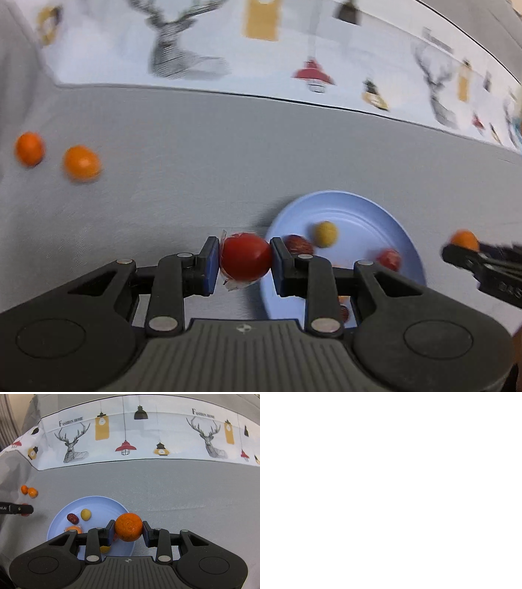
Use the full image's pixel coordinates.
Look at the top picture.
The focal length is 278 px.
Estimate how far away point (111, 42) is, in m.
0.38
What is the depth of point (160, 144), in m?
0.31
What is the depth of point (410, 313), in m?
0.06
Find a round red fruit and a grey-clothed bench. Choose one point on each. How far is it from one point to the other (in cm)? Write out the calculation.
Round red fruit: at (246, 261), depth ≈ 13.5 cm
Grey-clothed bench: at (217, 151), depth ≈ 32.4 cm
Gap across the image ≈ 7.9 cm
Depth gap = 32.4 - 13.5 = 18.9 cm
Distance = sqrt(gap across the image^2 + depth gap^2) = sqrt(7.9^2 + 18.9^2) = 20.5 cm
